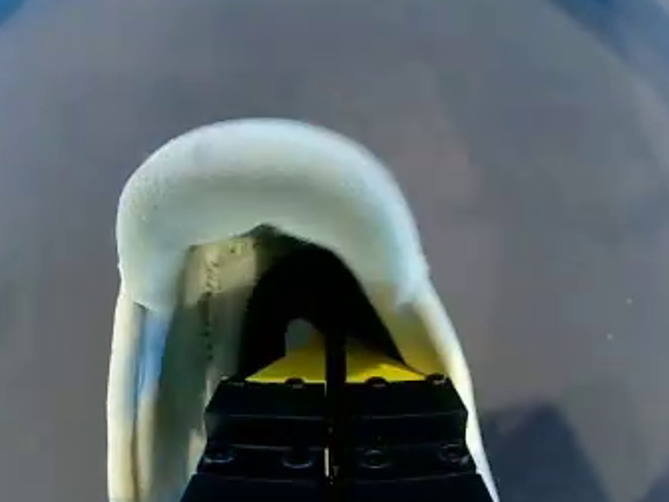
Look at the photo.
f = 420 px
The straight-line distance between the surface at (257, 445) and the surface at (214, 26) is 0.205 m.
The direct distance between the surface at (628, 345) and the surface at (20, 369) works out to 0.288 m.
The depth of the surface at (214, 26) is 0.197 m.
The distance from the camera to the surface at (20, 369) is 0.155 m.
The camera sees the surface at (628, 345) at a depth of 0.165 m.
